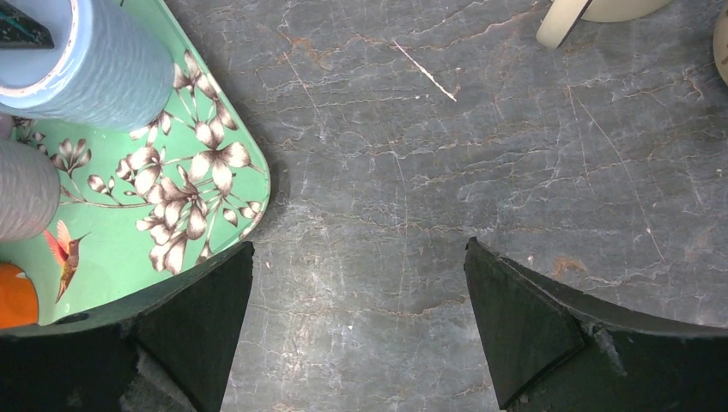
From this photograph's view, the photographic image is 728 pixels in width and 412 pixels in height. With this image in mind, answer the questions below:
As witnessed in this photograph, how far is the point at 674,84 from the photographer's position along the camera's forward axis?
0.772ft

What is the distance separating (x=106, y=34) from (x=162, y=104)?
6.9cm

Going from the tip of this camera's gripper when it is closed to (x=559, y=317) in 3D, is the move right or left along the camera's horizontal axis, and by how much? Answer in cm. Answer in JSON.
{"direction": "right", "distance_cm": 4.3}

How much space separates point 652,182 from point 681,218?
0.03 metres

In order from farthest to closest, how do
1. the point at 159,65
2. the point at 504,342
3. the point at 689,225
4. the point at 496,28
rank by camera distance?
the point at 159,65 → the point at 496,28 → the point at 689,225 → the point at 504,342

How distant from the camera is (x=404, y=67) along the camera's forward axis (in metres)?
0.28

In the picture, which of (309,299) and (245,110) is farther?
(245,110)

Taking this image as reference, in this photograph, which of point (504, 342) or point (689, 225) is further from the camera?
point (689, 225)

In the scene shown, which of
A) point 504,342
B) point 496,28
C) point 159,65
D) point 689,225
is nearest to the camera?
point 504,342

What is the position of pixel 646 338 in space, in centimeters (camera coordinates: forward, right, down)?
(5.5, 4.2, 1.9)

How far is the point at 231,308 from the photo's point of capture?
12.4 cm

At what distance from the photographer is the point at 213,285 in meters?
0.11

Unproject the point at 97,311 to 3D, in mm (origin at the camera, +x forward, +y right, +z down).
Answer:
(81, -58, 23)

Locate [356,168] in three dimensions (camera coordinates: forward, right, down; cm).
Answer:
(27.9, -0.4, -2.9)

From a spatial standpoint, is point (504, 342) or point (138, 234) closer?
point (504, 342)

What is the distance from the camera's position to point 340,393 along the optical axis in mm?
267

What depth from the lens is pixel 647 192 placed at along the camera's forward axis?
23.4cm

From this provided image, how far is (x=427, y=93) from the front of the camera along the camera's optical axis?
10.67 inches

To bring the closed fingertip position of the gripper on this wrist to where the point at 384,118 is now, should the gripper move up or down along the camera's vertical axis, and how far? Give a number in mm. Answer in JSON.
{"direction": "up", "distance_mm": 83}

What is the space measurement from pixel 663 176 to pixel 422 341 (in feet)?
0.62

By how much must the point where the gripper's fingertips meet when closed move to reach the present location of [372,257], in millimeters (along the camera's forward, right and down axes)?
(121, 9, 19)

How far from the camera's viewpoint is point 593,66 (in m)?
0.25

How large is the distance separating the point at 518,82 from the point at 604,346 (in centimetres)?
23.3

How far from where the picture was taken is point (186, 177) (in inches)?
12.08

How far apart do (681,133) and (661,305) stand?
10.9 cm

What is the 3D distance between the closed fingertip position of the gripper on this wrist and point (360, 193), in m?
0.13

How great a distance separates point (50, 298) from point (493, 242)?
0.38m
